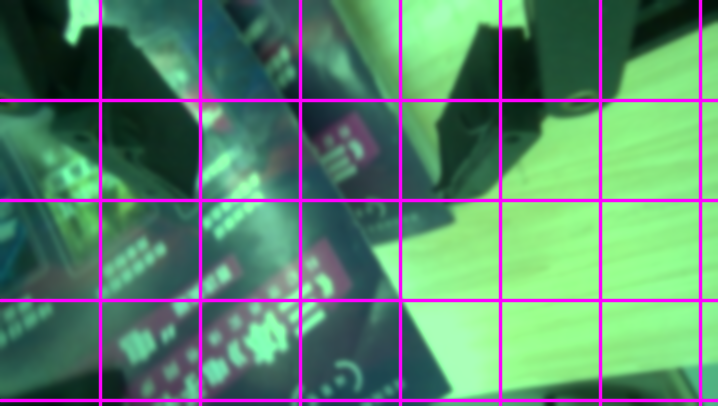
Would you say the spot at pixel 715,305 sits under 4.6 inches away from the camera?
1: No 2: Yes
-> 1
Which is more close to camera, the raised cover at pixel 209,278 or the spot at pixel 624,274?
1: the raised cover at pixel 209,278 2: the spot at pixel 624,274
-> 1
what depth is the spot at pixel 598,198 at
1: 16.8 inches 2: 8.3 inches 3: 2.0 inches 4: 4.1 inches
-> 2
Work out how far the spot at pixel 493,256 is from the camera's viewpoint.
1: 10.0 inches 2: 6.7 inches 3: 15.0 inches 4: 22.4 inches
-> 1
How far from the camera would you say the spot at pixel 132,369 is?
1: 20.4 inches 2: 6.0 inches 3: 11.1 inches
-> 2
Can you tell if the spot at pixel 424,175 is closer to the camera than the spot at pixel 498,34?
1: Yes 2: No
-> 2
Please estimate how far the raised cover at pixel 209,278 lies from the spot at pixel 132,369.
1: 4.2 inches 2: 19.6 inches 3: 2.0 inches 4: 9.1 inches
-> 3
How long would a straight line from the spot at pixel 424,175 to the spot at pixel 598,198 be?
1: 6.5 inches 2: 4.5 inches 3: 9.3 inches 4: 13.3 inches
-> 2
